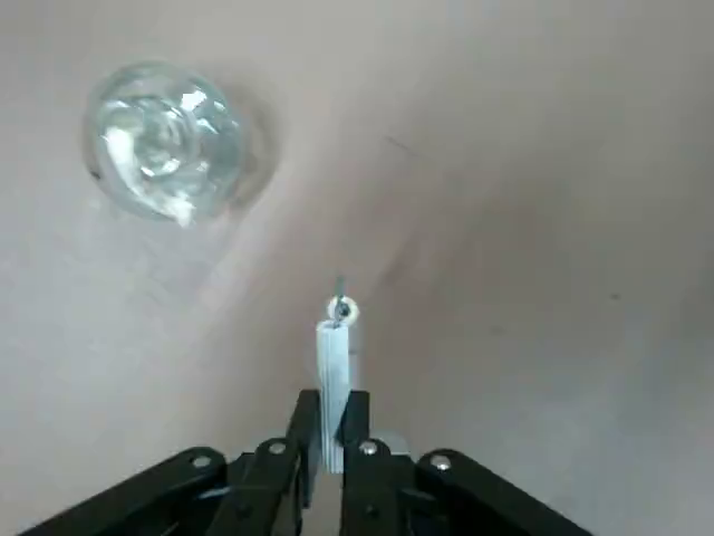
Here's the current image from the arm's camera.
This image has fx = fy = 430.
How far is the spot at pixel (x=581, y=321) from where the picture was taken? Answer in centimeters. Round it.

31

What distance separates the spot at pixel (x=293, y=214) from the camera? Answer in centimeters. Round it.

27

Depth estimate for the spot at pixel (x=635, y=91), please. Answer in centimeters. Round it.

29

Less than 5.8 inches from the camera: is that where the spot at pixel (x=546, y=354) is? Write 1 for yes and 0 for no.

0

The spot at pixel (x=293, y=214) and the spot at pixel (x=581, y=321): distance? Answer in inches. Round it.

8

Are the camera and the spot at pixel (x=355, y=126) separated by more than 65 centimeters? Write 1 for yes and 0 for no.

0

